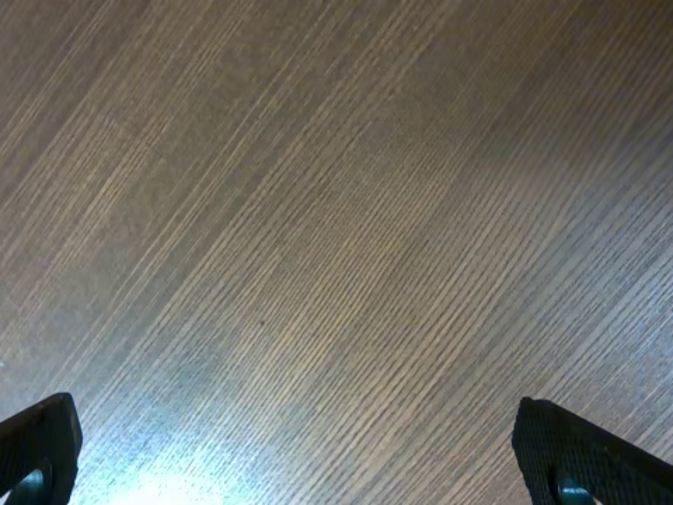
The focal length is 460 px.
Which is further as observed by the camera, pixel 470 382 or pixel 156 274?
pixel 156 274

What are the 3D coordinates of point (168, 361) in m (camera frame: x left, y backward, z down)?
(0.092, -0.244, 0.060)

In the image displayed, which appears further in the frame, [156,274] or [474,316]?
[156,274]

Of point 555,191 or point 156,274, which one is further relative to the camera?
point 156,274

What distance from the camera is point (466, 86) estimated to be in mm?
231

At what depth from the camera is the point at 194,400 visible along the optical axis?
24.2cm

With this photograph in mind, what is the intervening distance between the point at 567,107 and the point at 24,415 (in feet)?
0.799

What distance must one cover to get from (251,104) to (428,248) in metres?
0.121

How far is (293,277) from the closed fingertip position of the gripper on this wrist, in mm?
146

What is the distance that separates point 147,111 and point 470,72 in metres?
0.175

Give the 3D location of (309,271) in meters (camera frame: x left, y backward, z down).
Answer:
(0.015, -0.237, 0.010)

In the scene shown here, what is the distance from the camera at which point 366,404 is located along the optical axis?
0.231 metres

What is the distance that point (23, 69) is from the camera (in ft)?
0.861

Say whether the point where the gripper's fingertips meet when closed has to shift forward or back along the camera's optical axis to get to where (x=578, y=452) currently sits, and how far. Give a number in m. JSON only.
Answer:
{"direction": "back", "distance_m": 0.017}

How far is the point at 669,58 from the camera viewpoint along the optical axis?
8.67 inches

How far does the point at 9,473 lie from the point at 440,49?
23.9 centimetres

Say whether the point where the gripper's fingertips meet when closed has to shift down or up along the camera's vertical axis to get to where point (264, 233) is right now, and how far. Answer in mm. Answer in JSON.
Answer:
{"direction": "up", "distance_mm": 45}

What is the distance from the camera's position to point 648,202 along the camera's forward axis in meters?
0.219

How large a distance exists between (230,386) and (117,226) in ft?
0.363

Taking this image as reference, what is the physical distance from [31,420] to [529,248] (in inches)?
8.29

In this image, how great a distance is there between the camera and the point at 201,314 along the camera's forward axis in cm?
24.3

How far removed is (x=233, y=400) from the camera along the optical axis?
9.42 inches

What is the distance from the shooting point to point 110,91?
25.5cm

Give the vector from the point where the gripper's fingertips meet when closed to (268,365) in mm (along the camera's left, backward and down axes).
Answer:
(30, -143, 25)

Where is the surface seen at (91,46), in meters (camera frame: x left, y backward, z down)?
(0.144, -0.257, -0.121)
